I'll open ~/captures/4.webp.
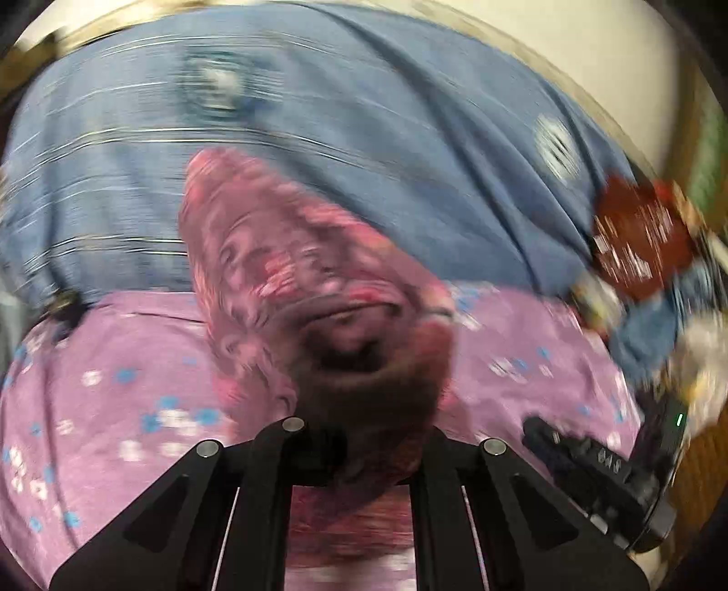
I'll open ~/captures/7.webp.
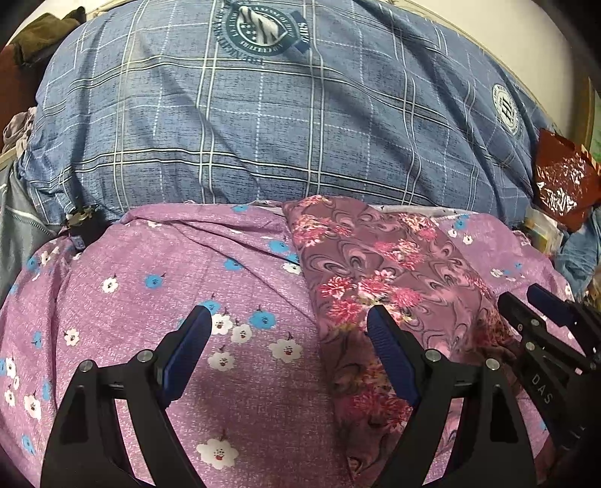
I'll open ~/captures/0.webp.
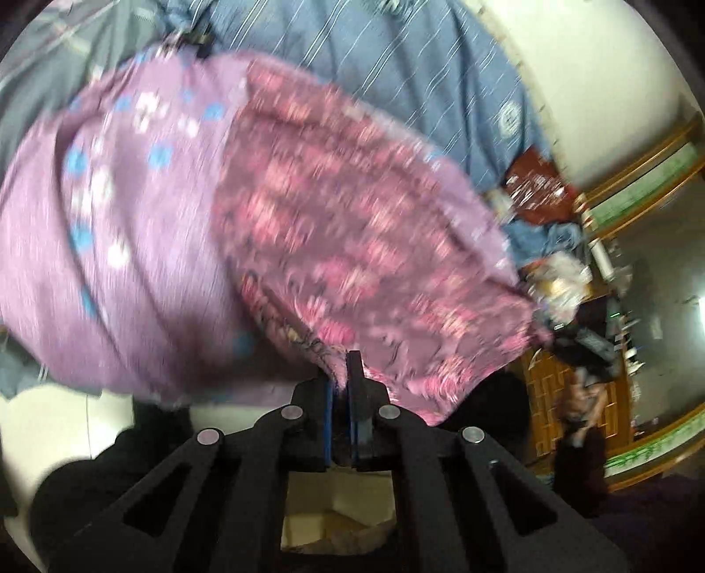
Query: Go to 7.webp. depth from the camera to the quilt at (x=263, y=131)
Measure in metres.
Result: 0.271 metres
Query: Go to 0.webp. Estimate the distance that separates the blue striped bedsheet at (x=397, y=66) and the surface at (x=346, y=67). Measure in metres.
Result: 0.122 metres
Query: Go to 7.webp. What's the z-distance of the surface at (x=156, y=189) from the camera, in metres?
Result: 0.277 metres
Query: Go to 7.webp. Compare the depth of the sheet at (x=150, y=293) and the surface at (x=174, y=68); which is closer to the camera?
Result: The sheet at (x=150, y=293)
